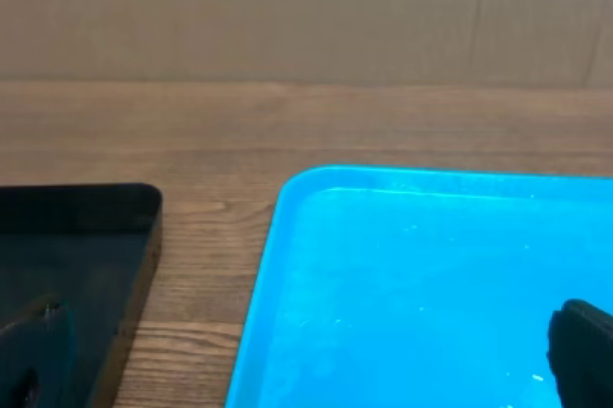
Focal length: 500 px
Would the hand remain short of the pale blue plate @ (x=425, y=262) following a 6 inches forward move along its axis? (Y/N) Y
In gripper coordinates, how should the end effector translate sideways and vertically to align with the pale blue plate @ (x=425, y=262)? 3.0 inches right, then 5.8 inches down
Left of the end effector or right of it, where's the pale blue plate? Right
